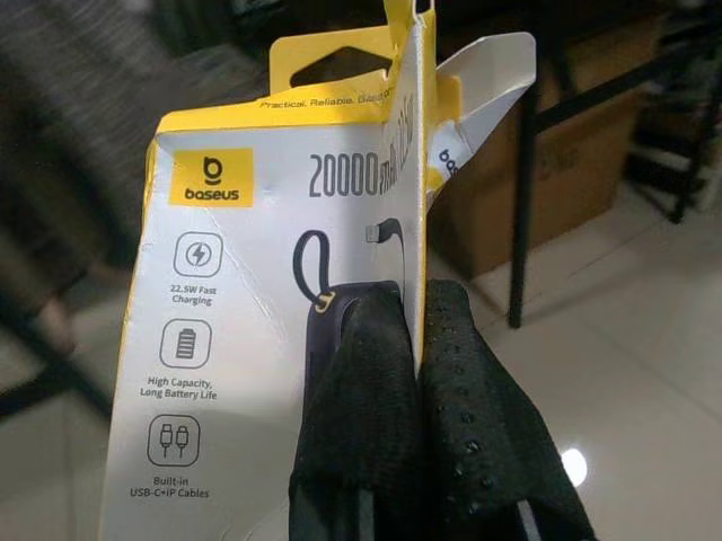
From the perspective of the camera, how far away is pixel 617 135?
1.028 metres

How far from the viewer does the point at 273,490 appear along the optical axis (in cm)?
11.2

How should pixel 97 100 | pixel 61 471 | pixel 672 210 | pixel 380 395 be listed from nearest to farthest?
pixel 380 395, pixel 97 100, pixel 61 471, pixel 672 210

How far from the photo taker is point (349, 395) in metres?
0.061

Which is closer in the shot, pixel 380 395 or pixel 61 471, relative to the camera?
pixel 380 395

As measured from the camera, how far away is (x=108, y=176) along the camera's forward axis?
0.687 meters

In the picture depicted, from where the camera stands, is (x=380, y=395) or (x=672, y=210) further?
(x=672, y=210)

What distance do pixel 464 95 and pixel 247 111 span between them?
59 mm

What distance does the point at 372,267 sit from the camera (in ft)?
0.399

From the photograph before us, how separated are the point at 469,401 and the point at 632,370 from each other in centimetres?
97.9

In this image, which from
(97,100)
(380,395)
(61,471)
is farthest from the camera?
(61,471)

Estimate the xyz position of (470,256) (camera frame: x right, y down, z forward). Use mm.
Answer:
(248, -39, 1056)

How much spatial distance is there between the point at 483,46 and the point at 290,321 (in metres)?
0.084

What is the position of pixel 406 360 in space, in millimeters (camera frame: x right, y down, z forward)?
(6, 13, 68)

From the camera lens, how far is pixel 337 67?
129 millimetres

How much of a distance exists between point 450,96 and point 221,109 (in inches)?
2.44

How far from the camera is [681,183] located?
3.529 feet

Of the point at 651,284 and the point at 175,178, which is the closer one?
the point at 175,178

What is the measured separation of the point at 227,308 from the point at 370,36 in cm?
8.1

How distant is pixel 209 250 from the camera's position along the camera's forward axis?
123 millimetres

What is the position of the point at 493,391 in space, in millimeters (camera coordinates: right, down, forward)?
(17, 16, 61)

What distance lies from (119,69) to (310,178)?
2.658ft

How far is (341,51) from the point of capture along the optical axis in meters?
0.127
